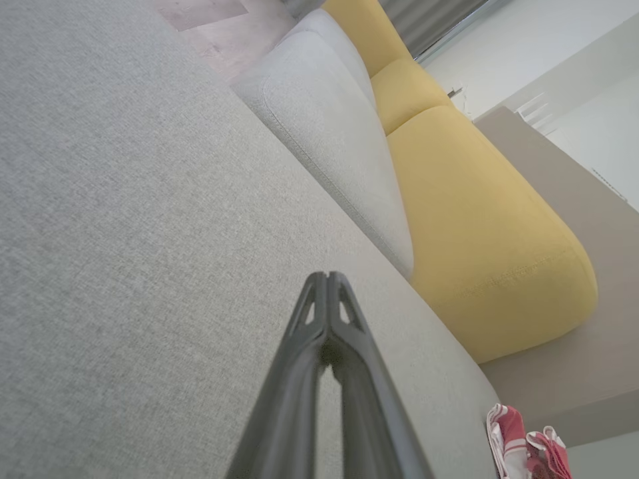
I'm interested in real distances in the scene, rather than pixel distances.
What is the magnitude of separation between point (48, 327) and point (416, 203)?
103.0cm

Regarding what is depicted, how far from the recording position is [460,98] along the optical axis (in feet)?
6.845

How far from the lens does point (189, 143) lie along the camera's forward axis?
0.843ft

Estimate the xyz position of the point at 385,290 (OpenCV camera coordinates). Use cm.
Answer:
(8.5, 6.6, 41.7)

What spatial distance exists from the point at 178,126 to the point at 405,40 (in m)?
3.689

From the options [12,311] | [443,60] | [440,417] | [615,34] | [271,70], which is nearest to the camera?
[12,311]

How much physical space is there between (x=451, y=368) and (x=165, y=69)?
0.503 meters

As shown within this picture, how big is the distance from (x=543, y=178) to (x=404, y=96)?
2.966 ft

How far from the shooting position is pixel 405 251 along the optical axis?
0.766 meters

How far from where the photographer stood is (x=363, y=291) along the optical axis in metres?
0.357

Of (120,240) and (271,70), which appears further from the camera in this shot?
(271,70)

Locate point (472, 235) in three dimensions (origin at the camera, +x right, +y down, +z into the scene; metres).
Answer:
(0.384, -0.010, 0.806)

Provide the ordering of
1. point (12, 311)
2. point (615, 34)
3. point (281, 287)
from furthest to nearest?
point (615, 34) > point (281, 287) > point (12, 311)

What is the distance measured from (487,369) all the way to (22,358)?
100.2cm

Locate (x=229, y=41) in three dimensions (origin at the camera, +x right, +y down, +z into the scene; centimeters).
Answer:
(-41.4, -91.9, 153.7)

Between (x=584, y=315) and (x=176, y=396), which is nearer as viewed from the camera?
(x=176, y=396)

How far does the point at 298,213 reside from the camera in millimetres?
335

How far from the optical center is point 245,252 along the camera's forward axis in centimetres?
24.0

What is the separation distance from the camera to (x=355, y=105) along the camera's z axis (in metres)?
1.081

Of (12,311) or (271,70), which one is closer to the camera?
(12,311)

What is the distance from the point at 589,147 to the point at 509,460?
5.350ft

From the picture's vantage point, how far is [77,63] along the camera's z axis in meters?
0.213

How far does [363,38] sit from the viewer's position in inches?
99.58
